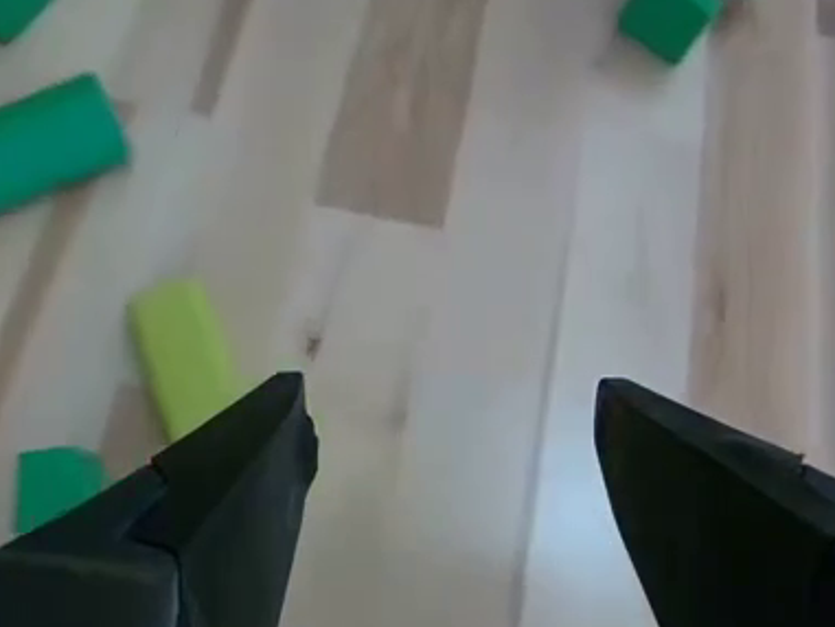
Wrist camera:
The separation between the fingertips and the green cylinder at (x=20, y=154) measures 181 millimeters.
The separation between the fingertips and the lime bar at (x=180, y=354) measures 127 millimeters.
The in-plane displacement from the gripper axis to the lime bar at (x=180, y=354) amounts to 74 millimeters left and 39 millimeters down.
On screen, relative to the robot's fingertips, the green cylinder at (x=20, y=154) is higher.
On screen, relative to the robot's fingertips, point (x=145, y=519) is lower.
